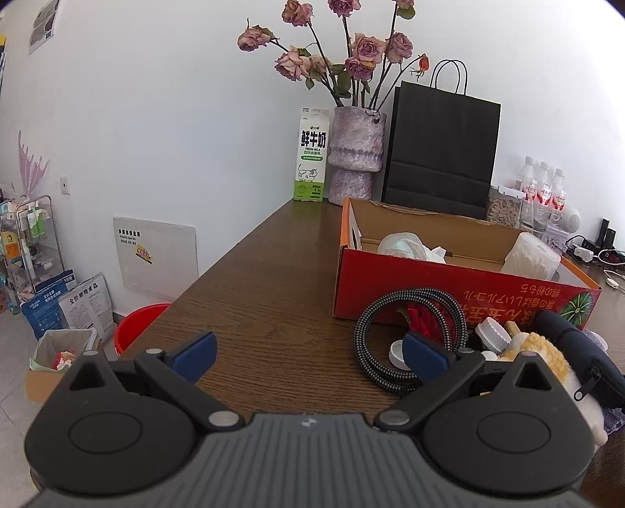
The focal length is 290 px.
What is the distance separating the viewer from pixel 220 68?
2.289 ft

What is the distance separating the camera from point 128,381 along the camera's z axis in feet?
0.264

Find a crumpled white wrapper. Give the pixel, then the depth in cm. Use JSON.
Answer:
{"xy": [402, 245], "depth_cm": 30.9}

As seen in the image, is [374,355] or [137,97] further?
[137,97]

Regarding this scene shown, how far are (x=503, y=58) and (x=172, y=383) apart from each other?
3.095ft

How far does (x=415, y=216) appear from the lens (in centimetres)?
43.6

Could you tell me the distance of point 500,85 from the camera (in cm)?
55.9

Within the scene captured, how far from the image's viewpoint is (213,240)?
92.5 centimetres

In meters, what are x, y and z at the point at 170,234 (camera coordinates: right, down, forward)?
(-0.495, -0.095, 0.948)

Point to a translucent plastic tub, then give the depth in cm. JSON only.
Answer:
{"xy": [531, 256], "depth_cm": 27.3}

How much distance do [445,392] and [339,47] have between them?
0.818 metres

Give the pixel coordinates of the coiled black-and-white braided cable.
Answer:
[362, 338]

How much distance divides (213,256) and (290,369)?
0.811m

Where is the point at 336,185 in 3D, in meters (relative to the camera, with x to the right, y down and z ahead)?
(0.064, -0.181, 0.680)

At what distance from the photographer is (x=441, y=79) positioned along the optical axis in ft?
1.935

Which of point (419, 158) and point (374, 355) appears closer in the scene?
point (374, 355)

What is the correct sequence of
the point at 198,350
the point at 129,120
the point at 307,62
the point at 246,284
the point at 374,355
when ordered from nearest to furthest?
the point at 198,350 < the point at 374,355 < the point at 246,284 < the point at 307,62 < the point at 129,120

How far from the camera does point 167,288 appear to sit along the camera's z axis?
1046 millimetres

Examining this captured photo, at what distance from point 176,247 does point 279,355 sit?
87.6cm

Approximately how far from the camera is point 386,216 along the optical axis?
443 mm
